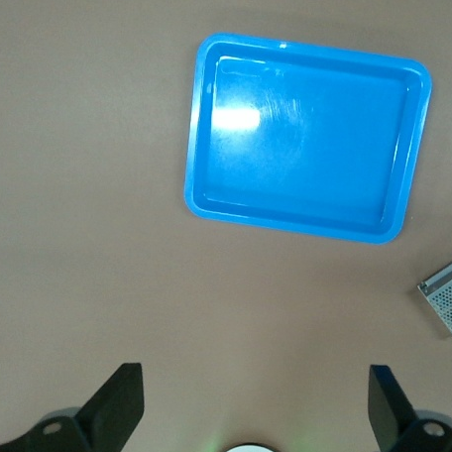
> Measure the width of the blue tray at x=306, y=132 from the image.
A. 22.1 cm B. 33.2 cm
B
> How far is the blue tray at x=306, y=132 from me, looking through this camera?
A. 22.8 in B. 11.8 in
A
